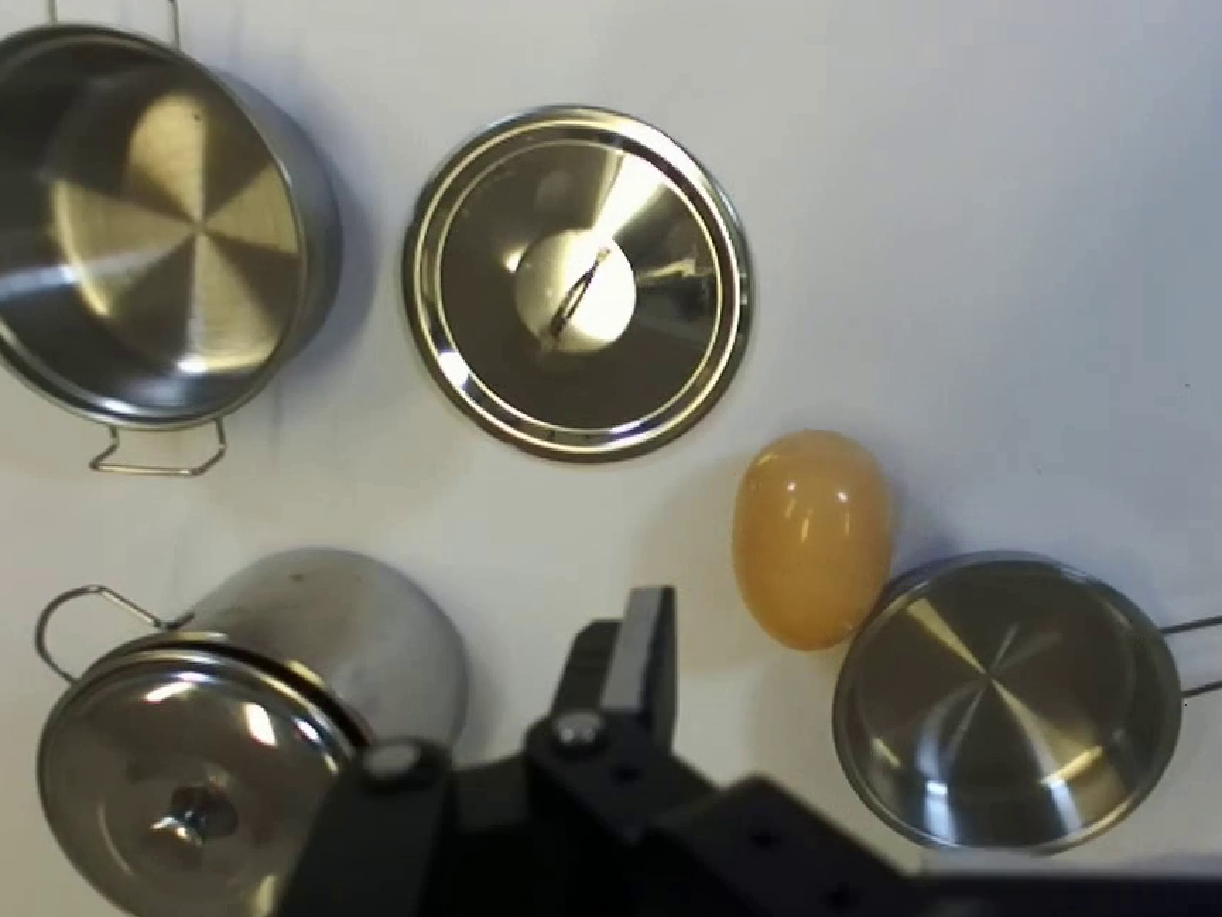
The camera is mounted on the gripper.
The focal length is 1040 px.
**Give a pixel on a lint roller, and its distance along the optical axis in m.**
not found

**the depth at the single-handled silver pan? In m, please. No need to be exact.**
0.30 meters

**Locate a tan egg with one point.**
(811, 539)

